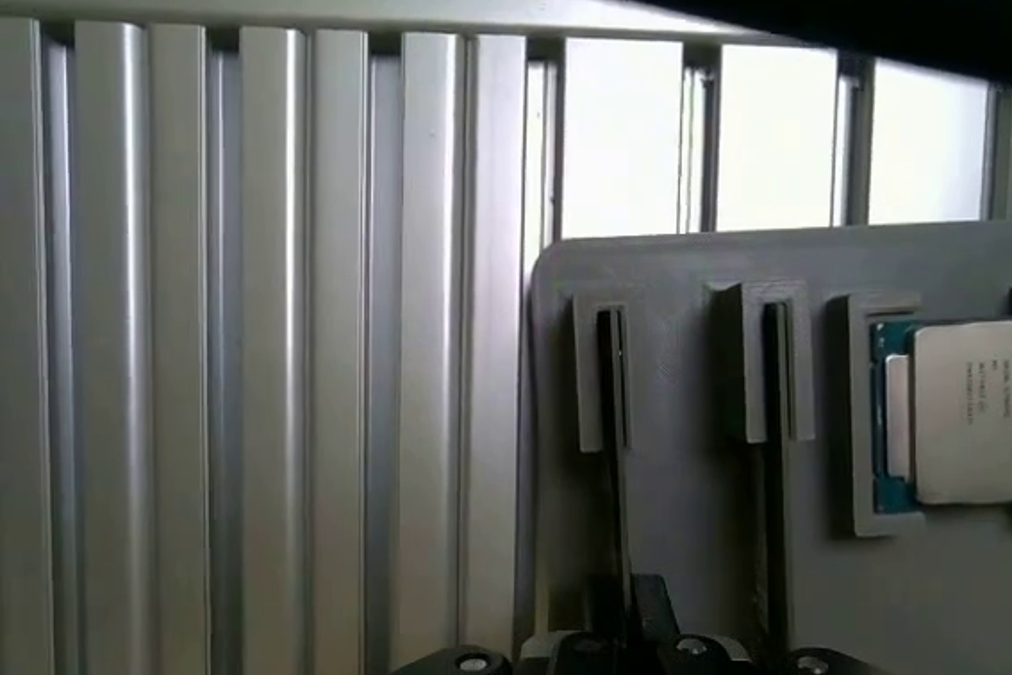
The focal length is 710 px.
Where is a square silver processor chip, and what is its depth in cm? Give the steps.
Position in the image: (989, 379)
Opposite edges: (991, 322), (991, 502)
Size in the image = 502 − 322 = 180 px
Physical size ≈ 4.2 cm
Depth = focal length × physical size ÷ size in the image = 710 × 4.2 ÷ 180 = 16.6 cm
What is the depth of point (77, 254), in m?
0.175
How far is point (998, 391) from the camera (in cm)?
16.0
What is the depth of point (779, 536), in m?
0.152
